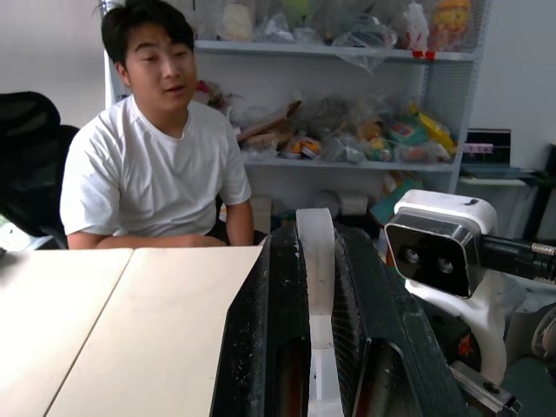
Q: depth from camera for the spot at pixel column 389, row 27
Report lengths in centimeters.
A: About 135.0 cm
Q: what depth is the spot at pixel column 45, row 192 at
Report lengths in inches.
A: About 41.1 in
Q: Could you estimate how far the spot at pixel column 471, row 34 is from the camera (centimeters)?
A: About 133.3 cm
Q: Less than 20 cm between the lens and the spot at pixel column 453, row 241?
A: Yes
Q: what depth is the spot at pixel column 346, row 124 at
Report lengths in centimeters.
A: About 159.0 cm
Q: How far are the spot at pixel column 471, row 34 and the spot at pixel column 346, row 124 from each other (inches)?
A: About 23.5 in
